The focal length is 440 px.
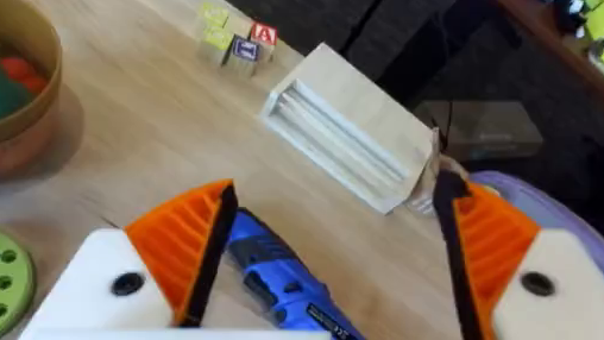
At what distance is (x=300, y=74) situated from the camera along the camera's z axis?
1.593 feet

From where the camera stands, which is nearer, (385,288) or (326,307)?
(326,307)

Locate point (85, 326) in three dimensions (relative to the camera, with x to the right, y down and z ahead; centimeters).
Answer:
(-5.0, 3.6, 10.4)

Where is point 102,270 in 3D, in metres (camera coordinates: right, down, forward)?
(-0.054, 0.027, 0.121)

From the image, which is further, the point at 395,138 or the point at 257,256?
the point at 395,138

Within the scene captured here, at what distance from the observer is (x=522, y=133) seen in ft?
6.066

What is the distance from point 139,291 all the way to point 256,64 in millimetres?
425

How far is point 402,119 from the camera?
511 millimetres

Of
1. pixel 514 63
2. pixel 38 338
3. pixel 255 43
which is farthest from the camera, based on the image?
pixel 514 63

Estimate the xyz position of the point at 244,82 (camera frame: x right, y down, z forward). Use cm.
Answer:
(-6.8, -10.4, 51.8)

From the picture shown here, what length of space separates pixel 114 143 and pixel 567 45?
3.798ft

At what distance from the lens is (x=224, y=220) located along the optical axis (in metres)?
0.162

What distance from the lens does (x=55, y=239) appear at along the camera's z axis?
36.7 centimetres

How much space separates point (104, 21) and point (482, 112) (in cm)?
165.0

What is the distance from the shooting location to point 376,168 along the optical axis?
484 millimetres

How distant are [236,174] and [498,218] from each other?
33.8cm

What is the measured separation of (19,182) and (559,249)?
0.403 metres

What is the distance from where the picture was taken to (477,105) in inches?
71.79

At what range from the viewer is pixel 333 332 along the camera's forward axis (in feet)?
1.165

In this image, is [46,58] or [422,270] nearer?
[46,58]

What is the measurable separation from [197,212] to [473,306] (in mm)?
93

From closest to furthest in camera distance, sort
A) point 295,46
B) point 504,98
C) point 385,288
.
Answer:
point 385,288
point 295,46
point 504,98

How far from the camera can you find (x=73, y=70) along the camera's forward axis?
447 mm
